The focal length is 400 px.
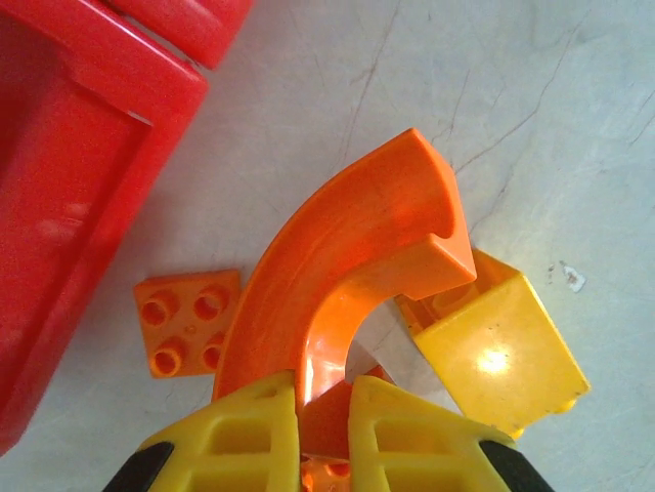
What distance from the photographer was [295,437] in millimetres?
66

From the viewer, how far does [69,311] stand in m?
0.103

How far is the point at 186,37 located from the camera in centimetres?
8.5

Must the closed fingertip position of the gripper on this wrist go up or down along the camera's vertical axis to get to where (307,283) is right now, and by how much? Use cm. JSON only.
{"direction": "up", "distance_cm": 2.7}

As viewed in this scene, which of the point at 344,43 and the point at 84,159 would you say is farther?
the point at 344,43

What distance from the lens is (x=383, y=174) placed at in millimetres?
90

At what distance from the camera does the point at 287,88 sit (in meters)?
0.121

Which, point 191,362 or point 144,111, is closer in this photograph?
point 144,111

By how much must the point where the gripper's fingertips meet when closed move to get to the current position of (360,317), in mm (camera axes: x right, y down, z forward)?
(8, -19, -1)

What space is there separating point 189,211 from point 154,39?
5.3 cm

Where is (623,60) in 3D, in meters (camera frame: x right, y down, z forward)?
(0.090, -0.055, 0.118)

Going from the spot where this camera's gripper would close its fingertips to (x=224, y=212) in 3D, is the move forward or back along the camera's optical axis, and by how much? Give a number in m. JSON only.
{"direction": "forward", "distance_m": 0.035}

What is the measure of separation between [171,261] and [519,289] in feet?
0.339

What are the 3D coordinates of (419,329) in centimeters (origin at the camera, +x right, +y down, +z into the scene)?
(2.5, 2.1, 10.5)

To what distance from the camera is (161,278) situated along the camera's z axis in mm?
130

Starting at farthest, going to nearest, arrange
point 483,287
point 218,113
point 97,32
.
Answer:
1. point 218,113
2. point 483,287
3. point 97,32

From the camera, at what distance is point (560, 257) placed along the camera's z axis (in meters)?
0.129

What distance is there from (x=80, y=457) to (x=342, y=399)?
0.117 m

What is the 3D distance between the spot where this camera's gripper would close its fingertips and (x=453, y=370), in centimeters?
3.5

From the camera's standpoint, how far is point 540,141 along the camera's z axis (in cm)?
12.2

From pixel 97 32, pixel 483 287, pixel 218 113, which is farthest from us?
pixel 218 113

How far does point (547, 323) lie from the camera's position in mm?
100

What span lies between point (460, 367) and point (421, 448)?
0.119 feet

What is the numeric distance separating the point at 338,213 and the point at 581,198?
0.086 meters

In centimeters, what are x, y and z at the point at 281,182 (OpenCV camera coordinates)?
(-1.2, -2.0, 12.6)

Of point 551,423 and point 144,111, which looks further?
point 551,423

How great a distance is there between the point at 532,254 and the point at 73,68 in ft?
0.434
